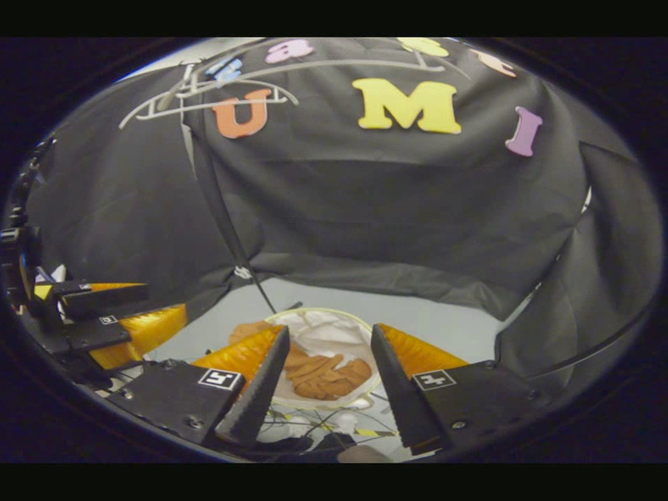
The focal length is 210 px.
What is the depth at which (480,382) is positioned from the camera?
2.01 inches

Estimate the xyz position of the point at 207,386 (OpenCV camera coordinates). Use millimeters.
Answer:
(-51, 60, 53)

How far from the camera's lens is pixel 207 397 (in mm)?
45

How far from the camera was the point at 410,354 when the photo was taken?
99 millimetres

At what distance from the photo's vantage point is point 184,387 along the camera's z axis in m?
0.046

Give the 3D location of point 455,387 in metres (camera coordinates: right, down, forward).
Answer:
(0.050, 0.060, 0.054)

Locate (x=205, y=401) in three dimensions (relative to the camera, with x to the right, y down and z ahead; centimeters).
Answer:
(-4.6, 6.0, 4.2)

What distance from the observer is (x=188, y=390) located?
1.82 inches

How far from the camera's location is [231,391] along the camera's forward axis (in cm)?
5.5

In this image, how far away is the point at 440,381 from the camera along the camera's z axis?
61 mm

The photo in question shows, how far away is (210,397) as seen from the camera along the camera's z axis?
4.6cm

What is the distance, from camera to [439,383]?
60mm
